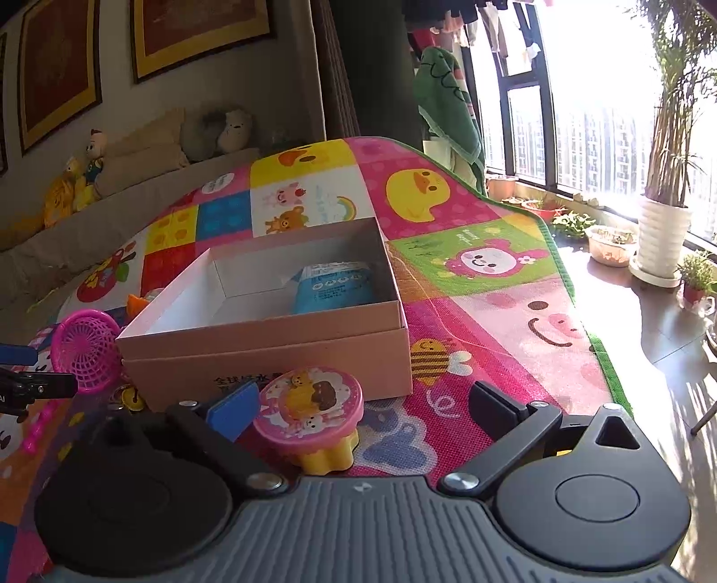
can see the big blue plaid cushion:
no
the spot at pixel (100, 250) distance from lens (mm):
1133
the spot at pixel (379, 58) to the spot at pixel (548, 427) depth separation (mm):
855
